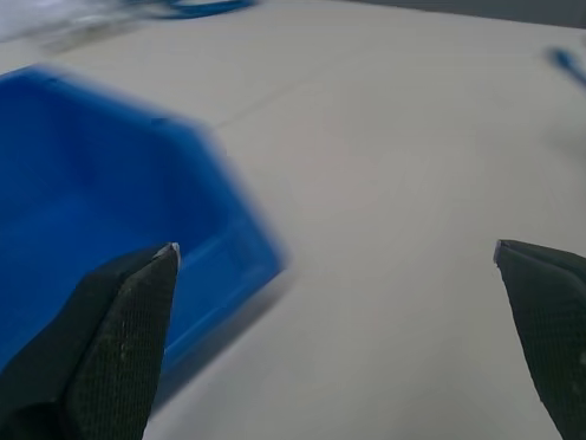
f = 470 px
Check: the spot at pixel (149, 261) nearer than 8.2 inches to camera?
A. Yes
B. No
A.
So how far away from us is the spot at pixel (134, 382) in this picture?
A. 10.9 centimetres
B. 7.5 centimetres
B.
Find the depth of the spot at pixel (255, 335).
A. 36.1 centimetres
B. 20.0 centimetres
B.
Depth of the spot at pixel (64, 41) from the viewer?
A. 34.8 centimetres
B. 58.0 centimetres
B.
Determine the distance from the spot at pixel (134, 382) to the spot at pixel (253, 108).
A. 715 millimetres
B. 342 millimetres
B.
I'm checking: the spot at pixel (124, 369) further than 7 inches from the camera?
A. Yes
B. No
B.
